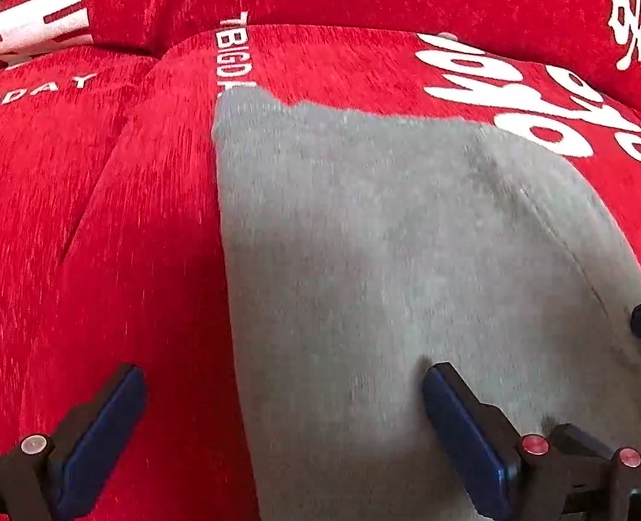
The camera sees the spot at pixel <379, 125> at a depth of 19.3 centimeters.
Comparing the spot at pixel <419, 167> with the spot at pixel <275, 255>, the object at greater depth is the spot at pixel <419, 167>.
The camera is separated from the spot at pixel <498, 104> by 29.4 centimeters.
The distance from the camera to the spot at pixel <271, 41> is 33.3 centimeters.
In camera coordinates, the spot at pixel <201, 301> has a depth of 17.1 centimeters.
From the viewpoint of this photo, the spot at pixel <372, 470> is 9.8 centimeters away.
